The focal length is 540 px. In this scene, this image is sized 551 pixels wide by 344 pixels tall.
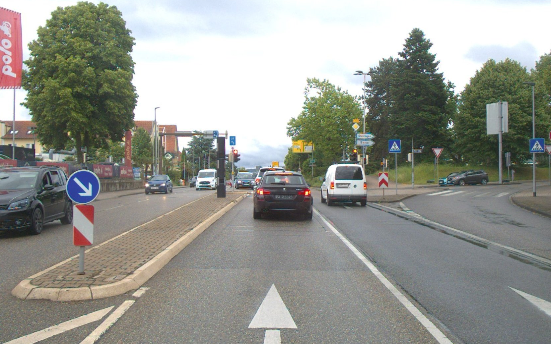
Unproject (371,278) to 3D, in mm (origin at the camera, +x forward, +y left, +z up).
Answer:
(7546, -1359, -1438)

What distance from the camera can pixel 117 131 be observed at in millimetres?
55967

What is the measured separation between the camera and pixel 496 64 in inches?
2738

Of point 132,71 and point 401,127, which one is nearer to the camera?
point 132,71

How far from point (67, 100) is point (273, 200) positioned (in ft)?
127

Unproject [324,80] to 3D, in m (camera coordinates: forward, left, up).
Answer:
(70.83, -6.56, 11.60)

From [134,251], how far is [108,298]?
280cm

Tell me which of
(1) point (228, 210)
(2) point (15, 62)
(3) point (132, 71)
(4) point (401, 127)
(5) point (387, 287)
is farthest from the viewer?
(4) point (401, 127)

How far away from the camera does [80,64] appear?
49842mm

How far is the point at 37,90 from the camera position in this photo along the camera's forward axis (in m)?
52.4

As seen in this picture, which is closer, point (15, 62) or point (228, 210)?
point (228, 210)

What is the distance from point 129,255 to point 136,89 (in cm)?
5126

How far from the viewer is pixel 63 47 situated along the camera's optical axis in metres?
51.4

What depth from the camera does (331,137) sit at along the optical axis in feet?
223

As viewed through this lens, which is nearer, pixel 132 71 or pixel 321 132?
pixel 132 71

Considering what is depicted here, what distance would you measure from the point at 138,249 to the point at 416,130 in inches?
2675

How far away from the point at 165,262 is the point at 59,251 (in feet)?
9.33

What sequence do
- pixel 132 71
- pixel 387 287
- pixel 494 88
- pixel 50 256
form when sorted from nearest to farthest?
pixel 387 287 < pixel 50 256 < pixel 132 71 < pixel 494 88

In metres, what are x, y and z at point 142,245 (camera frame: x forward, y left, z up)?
(9.73, 2.40, -1.25)

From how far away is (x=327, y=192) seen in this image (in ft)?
80.1

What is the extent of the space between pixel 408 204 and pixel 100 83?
37.4m

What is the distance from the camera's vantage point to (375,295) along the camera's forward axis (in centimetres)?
661

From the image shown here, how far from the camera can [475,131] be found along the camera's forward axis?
6703cm
